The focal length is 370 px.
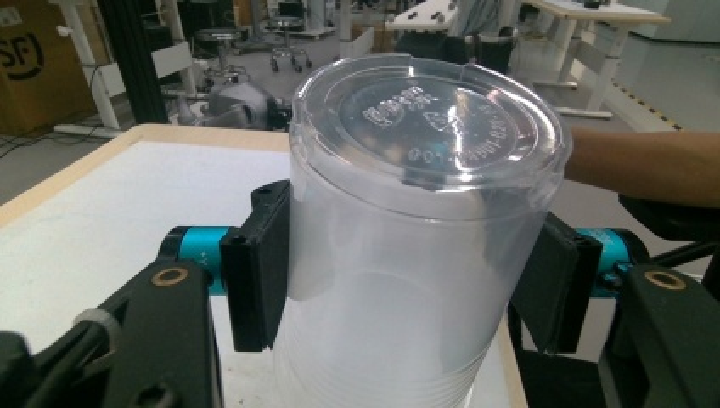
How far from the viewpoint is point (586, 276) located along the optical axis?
7.8 cm

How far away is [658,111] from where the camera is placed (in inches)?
102.59

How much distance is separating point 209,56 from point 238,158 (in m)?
3.003

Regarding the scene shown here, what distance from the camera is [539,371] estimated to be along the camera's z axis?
442mm

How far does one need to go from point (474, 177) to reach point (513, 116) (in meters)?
0.026

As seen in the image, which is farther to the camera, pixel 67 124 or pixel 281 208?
pixel 67 124

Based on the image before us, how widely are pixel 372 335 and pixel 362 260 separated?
0.82 inches

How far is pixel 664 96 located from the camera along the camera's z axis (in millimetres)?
2906

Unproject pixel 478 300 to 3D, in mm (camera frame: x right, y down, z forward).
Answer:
(25, 21, 79)

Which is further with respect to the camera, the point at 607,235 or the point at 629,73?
the point at 629,73

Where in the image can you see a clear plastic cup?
(416, 230)

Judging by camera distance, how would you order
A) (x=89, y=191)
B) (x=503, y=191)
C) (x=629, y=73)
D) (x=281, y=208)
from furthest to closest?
(x=629, y=73)
(x=89, y=191)
(x=281, y=208)
(x=503, y=191)

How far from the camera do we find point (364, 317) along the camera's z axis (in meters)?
0.081

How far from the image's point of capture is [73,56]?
6.991 ft

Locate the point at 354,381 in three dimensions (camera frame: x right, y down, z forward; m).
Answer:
(-0.002, 0.044, 0.090)

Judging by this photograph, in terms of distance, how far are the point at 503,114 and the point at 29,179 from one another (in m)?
2.196

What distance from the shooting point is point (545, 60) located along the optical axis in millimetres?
3763

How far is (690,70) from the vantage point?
3.594 metres
